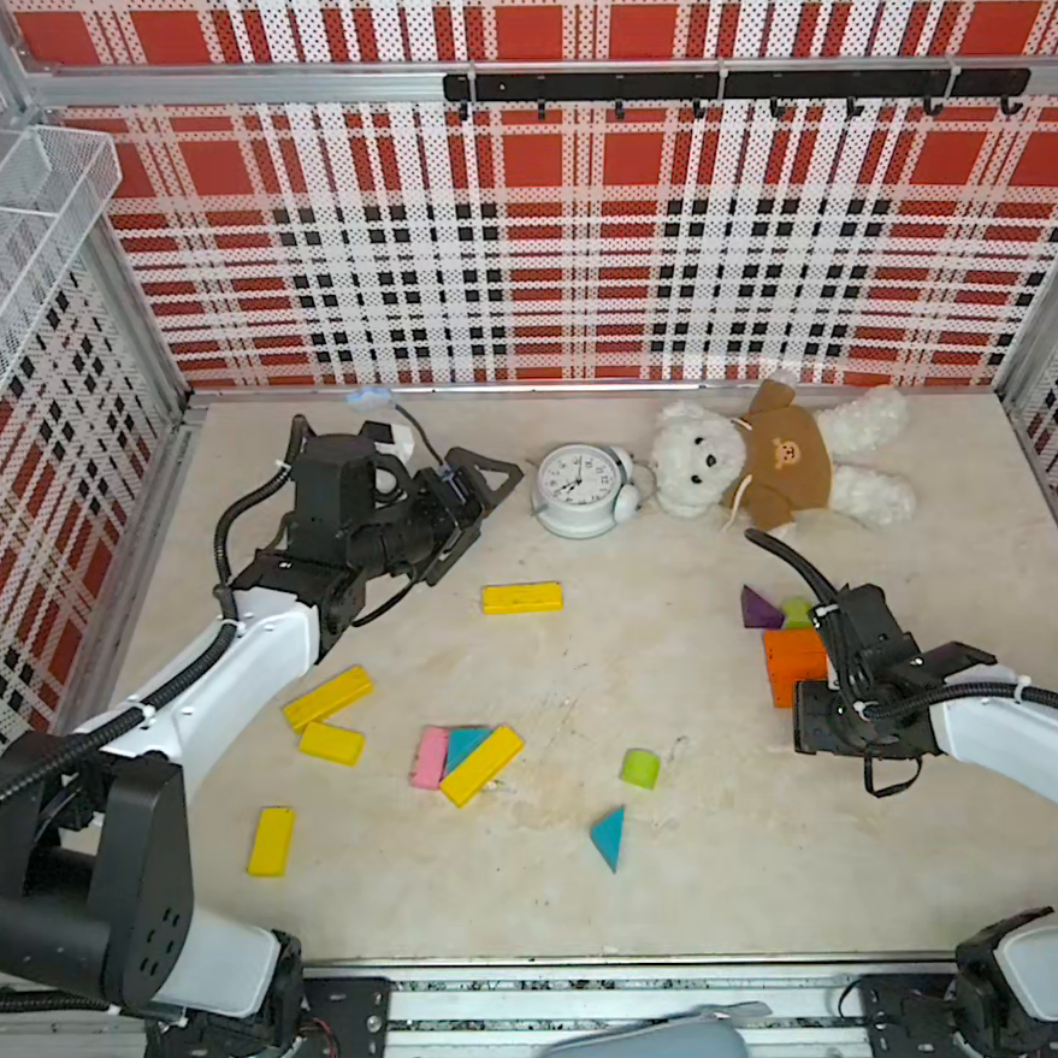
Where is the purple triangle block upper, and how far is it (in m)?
(756, 614), 0.997 m
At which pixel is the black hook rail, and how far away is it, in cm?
(934, 87), 90.6 cm
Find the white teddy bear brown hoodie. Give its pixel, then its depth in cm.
(787, 453), 106.3 cm
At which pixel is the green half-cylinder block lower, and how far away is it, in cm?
(643, 769), 89.5 cm
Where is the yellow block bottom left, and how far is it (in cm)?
(273, 831), 85.0 cm
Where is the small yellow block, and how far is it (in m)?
(329, 744), 0.907 m
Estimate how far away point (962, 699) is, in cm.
60.6
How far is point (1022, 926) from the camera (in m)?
0.655
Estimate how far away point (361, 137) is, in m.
0.984
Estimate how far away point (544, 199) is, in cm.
105.7
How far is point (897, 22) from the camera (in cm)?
88.9
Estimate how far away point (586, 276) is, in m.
1.154
